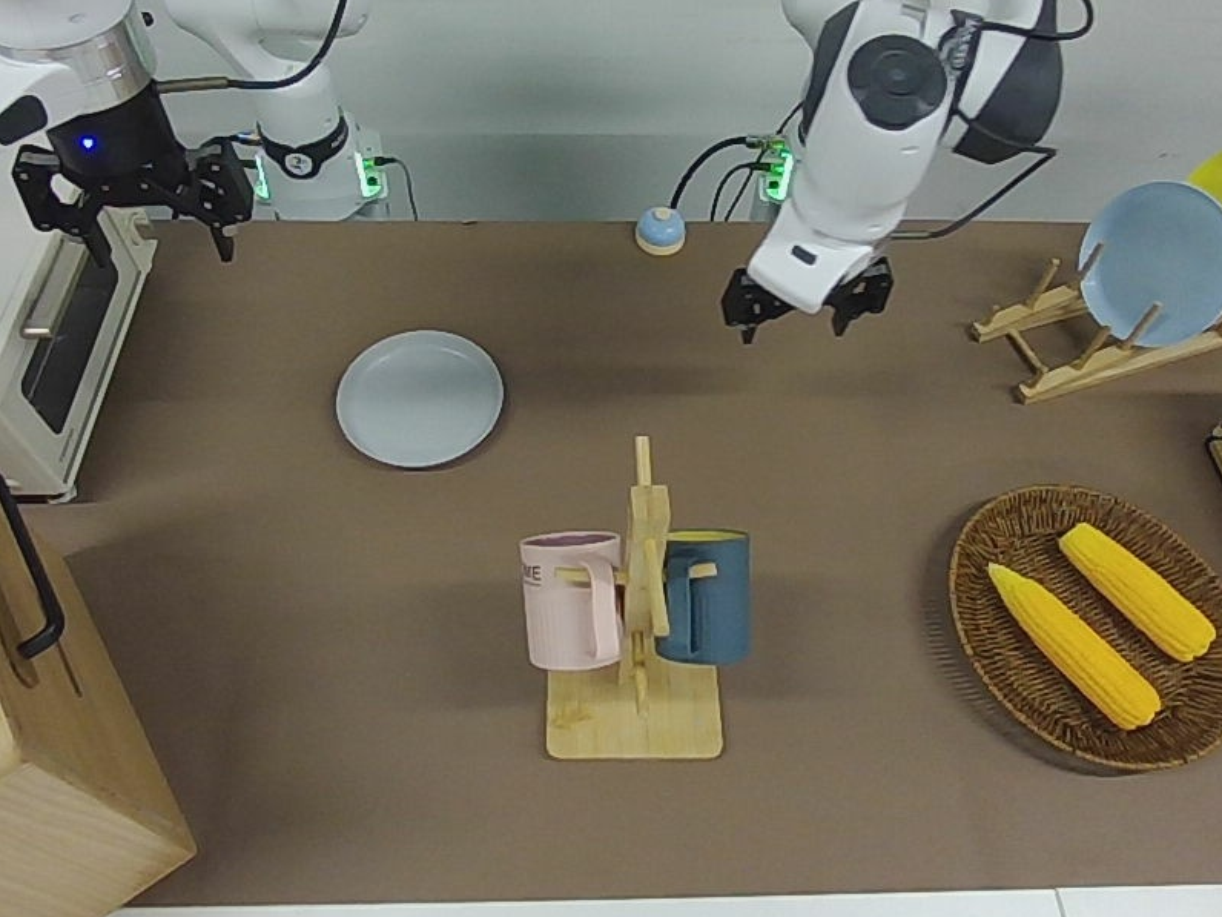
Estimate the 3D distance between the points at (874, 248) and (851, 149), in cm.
11.8
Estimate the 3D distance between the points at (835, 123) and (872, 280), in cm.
24.4
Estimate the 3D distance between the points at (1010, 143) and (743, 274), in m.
0.240
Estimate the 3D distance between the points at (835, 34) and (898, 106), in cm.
11.2
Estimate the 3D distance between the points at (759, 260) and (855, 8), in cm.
19.7
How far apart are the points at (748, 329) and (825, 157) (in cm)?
25.9
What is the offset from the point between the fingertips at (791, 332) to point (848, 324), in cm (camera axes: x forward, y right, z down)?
-2.2, 5.1, -0.6
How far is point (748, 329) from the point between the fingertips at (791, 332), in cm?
5.6
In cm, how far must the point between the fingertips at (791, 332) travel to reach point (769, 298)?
7.2
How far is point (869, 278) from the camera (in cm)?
85.4
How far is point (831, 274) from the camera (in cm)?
73.0
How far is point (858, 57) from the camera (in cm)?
63.1
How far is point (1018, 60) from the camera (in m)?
0.675
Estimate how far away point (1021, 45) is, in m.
0.678
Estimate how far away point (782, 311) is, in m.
0.863
